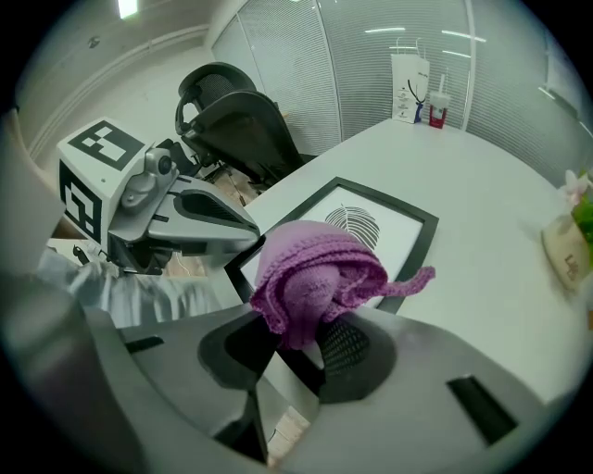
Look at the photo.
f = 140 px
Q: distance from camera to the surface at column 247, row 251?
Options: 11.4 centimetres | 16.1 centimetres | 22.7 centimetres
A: 16.1 centimetres
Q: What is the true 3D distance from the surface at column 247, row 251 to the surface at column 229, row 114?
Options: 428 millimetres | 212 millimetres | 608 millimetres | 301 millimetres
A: 301 millimetres
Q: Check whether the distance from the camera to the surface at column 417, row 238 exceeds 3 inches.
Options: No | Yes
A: Yes
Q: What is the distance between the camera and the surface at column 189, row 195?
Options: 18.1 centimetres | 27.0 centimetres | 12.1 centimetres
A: 12.1 centimetres
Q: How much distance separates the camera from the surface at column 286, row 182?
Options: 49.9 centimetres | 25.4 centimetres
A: 25.4 centimetres
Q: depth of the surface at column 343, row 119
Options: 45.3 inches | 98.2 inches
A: 45.3 inches
